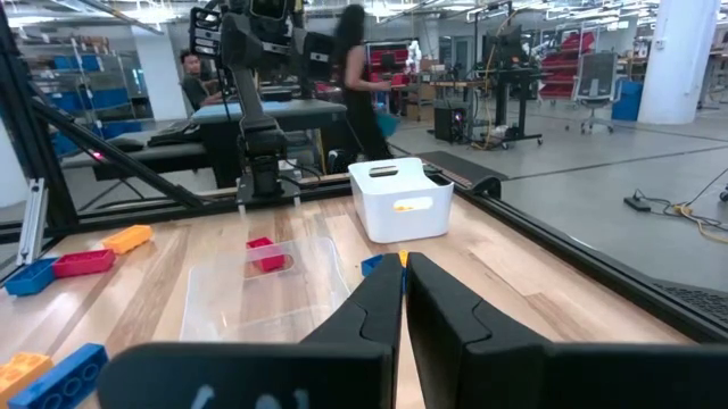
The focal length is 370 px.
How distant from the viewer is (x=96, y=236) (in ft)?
2.106

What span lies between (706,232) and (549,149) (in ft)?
7.157

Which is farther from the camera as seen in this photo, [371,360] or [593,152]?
[593,152]

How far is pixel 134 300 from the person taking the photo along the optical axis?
42.5 centimetres

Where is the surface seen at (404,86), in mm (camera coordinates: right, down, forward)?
(443, -1505, 4641)

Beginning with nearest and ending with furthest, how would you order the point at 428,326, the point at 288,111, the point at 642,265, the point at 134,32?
the point at 428,326, the point at 288,111, the point at 642,265, the point at 134,32

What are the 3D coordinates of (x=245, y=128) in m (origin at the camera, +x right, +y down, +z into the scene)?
(-0.230, -0.144, 0.683)

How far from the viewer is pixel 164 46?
4.315 meters

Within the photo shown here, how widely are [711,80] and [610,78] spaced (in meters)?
1.793

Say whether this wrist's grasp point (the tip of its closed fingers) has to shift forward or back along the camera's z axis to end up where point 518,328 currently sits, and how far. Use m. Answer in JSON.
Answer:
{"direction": "back", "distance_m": 0.046}

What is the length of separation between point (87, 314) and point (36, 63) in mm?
4991

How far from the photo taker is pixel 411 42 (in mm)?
4534

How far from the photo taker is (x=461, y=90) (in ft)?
15.649

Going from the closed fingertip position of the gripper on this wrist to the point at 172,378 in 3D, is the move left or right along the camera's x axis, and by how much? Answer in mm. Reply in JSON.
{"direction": "left", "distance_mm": 30}

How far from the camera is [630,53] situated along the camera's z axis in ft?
15.448

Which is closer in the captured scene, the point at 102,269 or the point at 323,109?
the point at 102,269

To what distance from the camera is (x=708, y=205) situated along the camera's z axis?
2.916m

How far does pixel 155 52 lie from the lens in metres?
4.314

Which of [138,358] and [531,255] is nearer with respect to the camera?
[138,358]

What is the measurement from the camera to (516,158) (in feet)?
14.080

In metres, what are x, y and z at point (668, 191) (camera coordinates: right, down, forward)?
(2.558, -0.129, 3.126)

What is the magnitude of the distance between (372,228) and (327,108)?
904 millimetres

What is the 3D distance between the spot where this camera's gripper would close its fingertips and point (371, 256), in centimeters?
40.5

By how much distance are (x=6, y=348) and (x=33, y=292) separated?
4.82 inches

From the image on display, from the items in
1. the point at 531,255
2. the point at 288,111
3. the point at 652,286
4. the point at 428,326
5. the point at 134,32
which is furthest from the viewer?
the point at 134,32

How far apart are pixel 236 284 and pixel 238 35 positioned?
302mm

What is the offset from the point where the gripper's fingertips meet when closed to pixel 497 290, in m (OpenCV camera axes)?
(0.136, 0.077, 0.311)
